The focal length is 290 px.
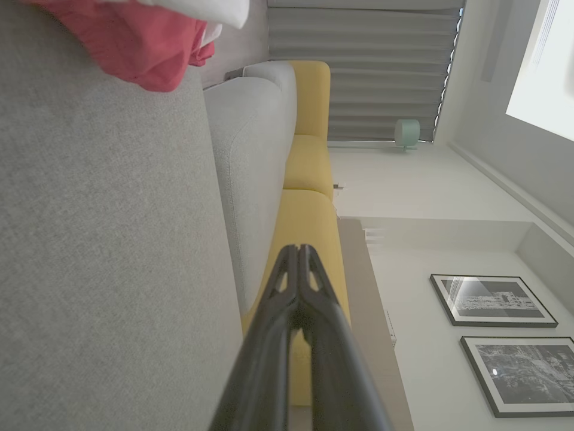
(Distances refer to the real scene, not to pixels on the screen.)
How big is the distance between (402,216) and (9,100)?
224.2cm

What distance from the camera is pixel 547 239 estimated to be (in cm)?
190.3

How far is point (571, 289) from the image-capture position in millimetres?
1677

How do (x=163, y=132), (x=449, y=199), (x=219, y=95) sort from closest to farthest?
(x=163, y=132) → (x=219, y=95) → (x=449, y=199)

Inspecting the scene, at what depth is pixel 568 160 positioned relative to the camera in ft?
6.704

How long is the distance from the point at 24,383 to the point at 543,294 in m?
2.484

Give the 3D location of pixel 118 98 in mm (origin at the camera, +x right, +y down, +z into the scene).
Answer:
(-109, -76, 192)

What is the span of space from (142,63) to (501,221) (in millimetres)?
2538

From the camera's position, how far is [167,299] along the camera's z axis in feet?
0.833

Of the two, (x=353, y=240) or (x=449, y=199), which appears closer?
(x=353, y=240)

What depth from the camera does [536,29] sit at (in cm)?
221.7

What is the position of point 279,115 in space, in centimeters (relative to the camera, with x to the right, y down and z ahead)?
(-3.3, -45.0, 134.3)

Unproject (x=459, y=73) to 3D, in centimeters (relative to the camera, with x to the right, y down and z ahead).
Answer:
(200.3, -165.6, 334.3)

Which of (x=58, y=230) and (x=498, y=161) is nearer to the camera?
(x=58, y=230)

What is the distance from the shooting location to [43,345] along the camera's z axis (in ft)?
0.456

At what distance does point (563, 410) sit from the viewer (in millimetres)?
1150

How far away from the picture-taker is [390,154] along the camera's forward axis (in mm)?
3386

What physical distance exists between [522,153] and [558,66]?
0.739 meters

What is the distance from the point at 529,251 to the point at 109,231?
267.2cm

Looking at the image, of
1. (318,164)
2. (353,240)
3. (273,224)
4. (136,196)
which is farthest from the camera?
(318,164)

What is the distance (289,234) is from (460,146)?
10.355 ft

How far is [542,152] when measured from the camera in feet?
7.526
